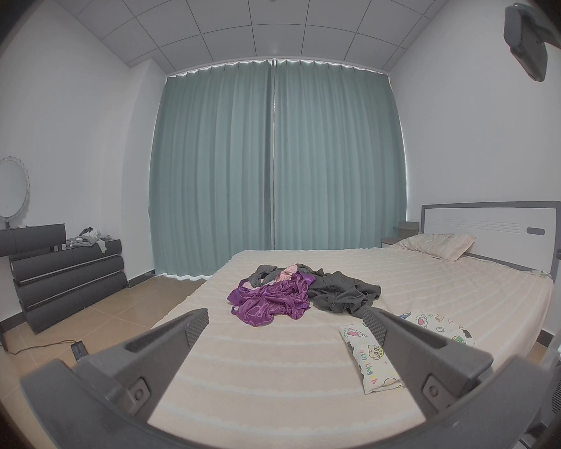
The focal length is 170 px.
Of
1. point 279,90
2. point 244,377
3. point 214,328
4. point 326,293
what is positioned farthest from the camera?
point 279,90

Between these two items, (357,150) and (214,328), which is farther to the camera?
(357,150)

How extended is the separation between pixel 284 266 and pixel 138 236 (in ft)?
5.989

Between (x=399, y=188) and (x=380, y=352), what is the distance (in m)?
2.167

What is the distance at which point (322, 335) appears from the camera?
0.393 metres

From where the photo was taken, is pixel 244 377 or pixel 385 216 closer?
pixel 244 377

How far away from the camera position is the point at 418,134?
1.444m

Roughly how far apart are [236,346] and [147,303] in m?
1.526

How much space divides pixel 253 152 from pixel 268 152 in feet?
0.568

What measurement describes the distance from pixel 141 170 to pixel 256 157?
1447 mm

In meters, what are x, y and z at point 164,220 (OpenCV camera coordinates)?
(-1.456, -0.052, 1.836)

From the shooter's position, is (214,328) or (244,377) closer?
(244,377)

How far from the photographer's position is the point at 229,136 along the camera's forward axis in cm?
177.2

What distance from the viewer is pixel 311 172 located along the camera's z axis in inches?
70.28

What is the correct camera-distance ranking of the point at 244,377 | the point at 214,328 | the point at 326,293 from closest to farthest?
1. the point at 244,377
2. the point at 214,328
3. the point at 326,293

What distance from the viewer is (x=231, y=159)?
5.861 ft

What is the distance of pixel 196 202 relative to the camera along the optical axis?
71.78 inches

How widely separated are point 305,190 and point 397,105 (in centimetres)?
188.9

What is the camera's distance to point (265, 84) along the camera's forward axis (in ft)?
5.665

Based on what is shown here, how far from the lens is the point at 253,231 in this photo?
5.989 feet

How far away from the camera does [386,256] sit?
3.856ft

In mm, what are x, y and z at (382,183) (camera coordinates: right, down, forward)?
(1246, -511, 1804)

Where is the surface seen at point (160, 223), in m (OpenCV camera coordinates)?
(-1.524, -0.021, 1.835)
